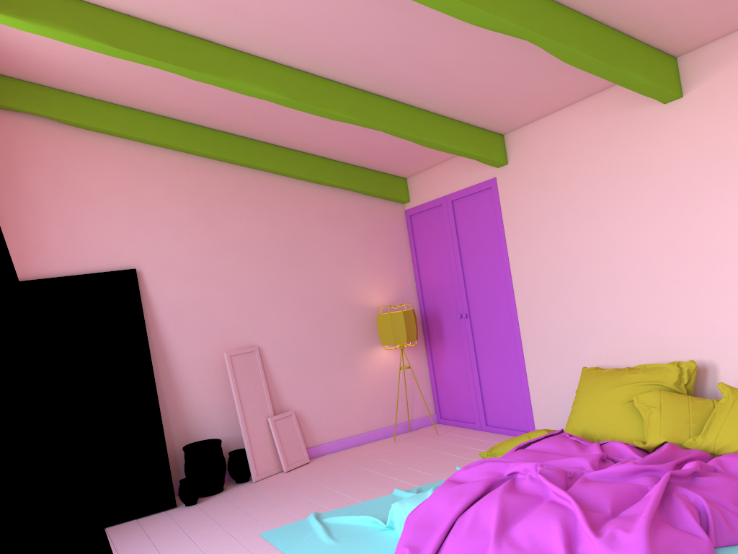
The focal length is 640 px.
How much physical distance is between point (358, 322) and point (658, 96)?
3.91 metres

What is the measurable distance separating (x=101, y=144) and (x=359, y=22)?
3068 millimetres

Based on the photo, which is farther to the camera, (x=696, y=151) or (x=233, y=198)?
(x=233, y=198)

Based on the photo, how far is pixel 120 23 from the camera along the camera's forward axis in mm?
4451

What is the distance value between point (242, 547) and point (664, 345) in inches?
135

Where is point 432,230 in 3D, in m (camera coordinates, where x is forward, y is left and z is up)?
(7.28, -0.72, 0.61)

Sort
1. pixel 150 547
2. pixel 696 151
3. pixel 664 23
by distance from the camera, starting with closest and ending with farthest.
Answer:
pixel 664 23, pixel 696 151, pixel 150 547

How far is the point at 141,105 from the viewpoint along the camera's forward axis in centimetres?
605

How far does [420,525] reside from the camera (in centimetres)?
364

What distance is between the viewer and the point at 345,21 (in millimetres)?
4340

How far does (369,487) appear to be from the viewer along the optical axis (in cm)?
545

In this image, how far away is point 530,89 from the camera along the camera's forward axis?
5.11 m

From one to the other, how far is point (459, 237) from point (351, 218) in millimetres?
1284

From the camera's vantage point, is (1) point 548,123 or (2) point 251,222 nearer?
(1) point 548,123

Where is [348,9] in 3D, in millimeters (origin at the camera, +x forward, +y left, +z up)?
(4196, 135, 1806)

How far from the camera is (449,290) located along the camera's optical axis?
7.13 m

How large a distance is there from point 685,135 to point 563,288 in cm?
165

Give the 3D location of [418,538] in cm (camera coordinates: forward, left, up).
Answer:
(353, -27, -140)

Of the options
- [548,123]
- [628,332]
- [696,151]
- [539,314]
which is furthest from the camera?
[539,314]

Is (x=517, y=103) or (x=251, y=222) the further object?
(x=251, y=222)

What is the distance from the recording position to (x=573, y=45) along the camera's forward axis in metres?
3.97

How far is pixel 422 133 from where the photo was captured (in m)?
5.61

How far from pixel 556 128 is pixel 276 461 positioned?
4.12m
